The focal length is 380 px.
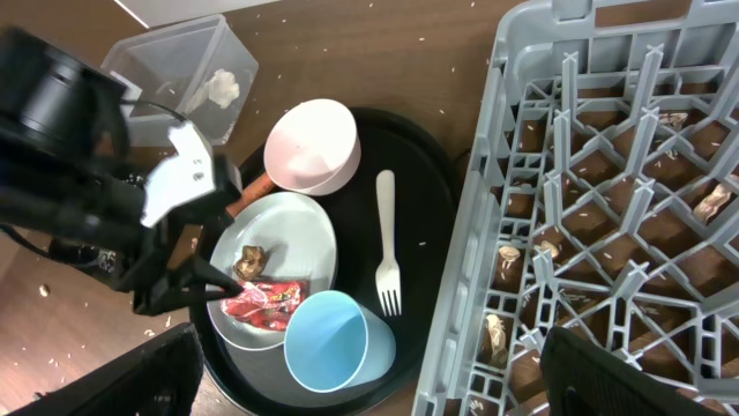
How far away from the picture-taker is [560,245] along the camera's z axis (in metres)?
0.325

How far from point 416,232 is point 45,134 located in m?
0.306

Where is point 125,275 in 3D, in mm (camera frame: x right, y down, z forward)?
(-193, 54, 298)

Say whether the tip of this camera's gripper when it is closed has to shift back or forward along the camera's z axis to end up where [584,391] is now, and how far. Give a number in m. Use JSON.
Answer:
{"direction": "back", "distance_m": 0.019}

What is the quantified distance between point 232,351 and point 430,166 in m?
0.313

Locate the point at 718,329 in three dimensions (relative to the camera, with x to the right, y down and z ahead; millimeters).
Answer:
(236, 82, 249)

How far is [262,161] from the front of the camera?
51.9 cm

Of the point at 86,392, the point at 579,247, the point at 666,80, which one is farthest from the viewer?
the point at 666,80

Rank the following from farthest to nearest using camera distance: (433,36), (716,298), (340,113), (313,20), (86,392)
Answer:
(313,20), (433,36), (340,113), (716,298), (86,392)

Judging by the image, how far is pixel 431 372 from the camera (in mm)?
242

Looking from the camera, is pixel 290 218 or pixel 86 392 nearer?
pixel 86 392

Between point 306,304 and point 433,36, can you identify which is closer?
point 306,304

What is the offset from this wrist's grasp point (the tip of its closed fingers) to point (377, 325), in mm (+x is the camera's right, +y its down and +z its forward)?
(9, 65, 225)

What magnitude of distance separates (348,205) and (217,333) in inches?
8.80

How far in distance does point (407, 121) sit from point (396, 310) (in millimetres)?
214

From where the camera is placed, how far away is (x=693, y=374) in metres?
0.247

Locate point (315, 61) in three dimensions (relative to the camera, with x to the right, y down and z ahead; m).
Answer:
(-0.079, -0.228, 0.585)

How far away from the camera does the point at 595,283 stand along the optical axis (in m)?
0.298

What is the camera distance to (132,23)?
0.907 metres

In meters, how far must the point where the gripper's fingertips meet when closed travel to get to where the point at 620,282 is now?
0.228

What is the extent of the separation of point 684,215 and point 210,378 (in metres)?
0.473

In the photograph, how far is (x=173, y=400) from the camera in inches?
3.27

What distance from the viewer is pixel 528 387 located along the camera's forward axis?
0.971 feet

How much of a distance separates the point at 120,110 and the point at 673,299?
0.419 meters

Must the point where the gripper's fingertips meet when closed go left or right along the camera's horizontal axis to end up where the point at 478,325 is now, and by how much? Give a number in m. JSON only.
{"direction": "right", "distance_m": 0.094}

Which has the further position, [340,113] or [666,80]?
[340,113]

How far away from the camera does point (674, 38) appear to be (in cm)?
30.8
